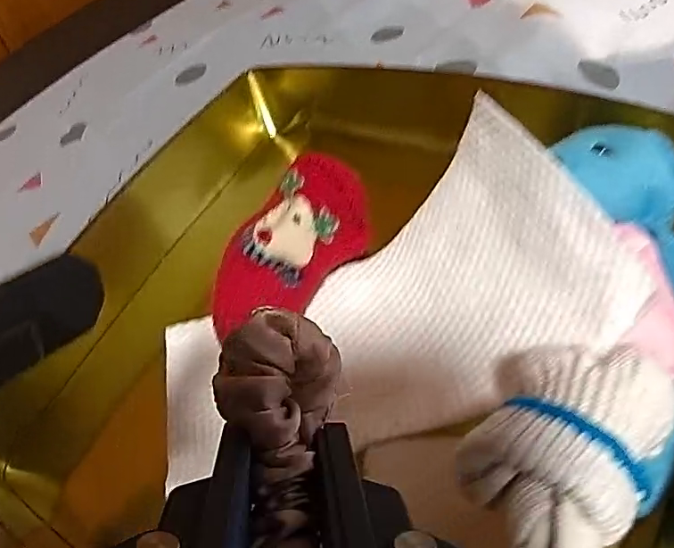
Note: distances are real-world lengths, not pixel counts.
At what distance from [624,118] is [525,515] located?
0.633 feet

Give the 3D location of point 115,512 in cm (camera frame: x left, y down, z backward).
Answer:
(9.3, 10.2, -20.4)

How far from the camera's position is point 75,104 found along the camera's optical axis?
49.6cm

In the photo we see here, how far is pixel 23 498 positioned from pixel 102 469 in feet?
0.159

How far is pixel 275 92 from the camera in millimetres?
335

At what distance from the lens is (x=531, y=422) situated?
0.427 feet

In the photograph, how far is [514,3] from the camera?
401 mm

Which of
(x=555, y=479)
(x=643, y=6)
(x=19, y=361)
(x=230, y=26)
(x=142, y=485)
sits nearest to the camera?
(x=19, y=361)

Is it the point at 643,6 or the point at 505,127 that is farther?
the point at 643,6

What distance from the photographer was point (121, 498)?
209 mm

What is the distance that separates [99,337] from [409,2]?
0.380 meters

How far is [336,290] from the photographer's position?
0.246 meters

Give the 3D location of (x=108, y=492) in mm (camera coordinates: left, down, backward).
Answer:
(99, 96, -211)

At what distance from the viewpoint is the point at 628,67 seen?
1.079 feet

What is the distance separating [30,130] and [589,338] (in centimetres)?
53.9

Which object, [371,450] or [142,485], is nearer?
[371,450]

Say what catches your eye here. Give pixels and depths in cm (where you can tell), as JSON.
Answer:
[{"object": "brown satin scrunchie", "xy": [276, 375], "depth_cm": 10.4}, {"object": "gold tray", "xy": [132, 241], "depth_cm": 28.0}, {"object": "blue band", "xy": [595, 432]}, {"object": "white paper towel", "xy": [481, 286], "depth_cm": 20.4}, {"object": "blue plush toy", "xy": [642, 196], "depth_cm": 18.1}]

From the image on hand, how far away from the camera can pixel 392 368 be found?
0.210 metres
